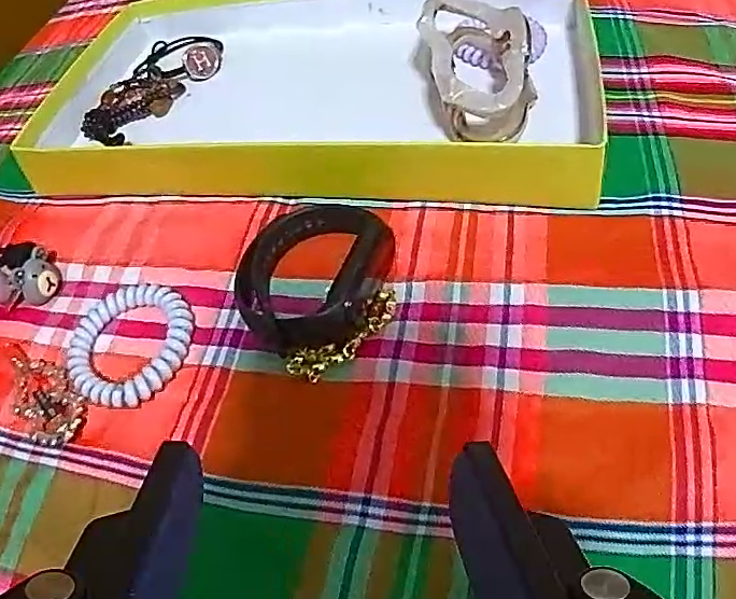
the surface at (350, 430) ↔ the yellow tray located at (326, 176) distance: 110 mm
extra depth of the surface at (611, 25) over the yellow tray located at (326, 176): 68 mm
direct distance the surface at (192, 362)–the surface at (284, 584): 92 mm
d(the surface at (508, 524), the surface at (611, 25)): 331 mm
range the surface at (58, 191) to the surface at (291, 520): 216 mm
the surface at (284, 584) distance from lens: 184 mm
the surface at (291, 520) distance from viewpoint: 196 mm
